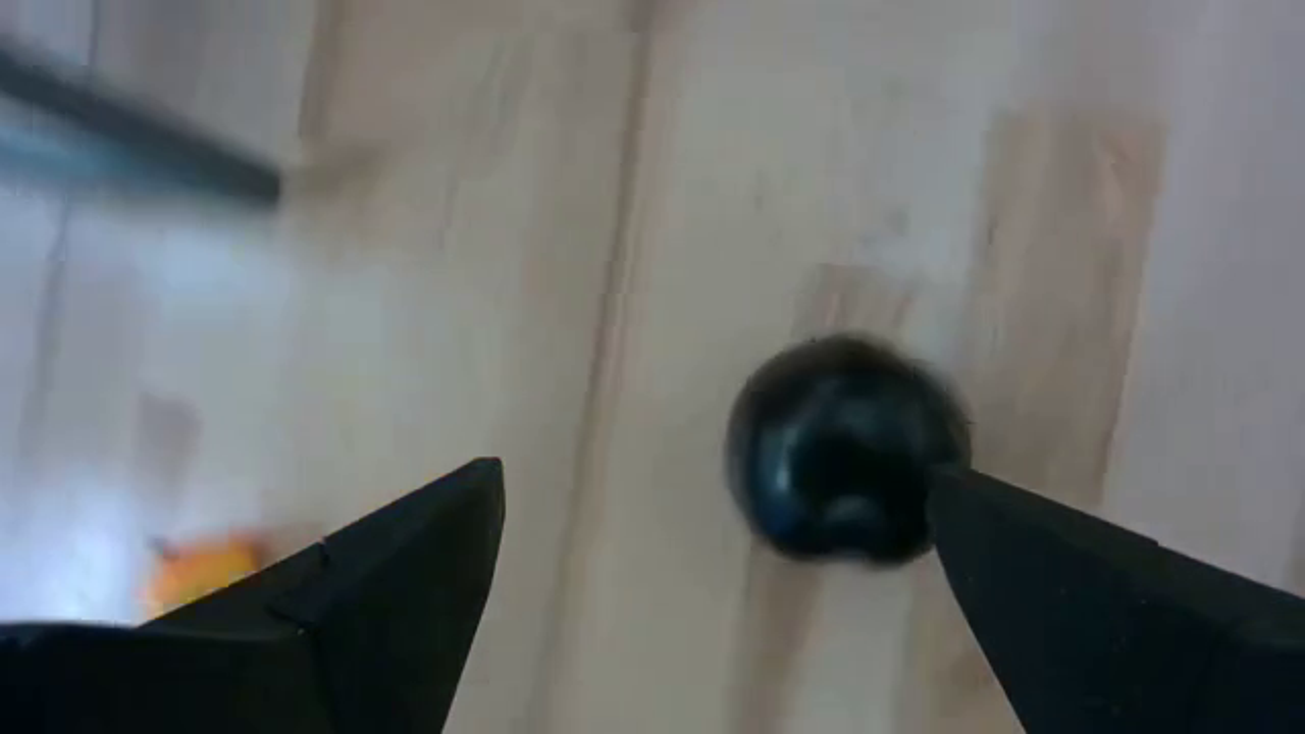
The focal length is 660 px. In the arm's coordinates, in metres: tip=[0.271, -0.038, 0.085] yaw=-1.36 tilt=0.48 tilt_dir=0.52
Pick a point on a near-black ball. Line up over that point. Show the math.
Near-black ball: at (849, 427)
Where the gripper would land: (732, 477)
Error right in the image ≈ 0.026 m
Error up in the image ≈ 0.011 m
Image right, in the arm's axes = (cos(yaw), sin(yaw)) = (cos(-1.36), sin(-1.36)) = (0.209, -0.978)
Image up, in the arm's axes = (-sin(yaw), cos(yaw)) = (0.978, 0.209)
Move = error right × image right + error up × image up = 0.026 × (0.209, -0.978) + 0.011 × (0.978, 0.209) = (0.016, -0.023) m
Target = tip + move = (0.271, -0.038) + (0.016, -0.023) = (0.287, -0.061) m
Length of the move = √(0.016² + (-0.023)²) = 0.028 m
Lined up to begin with (within 0.02 m)? 0.028 ≥ 0.02, so no
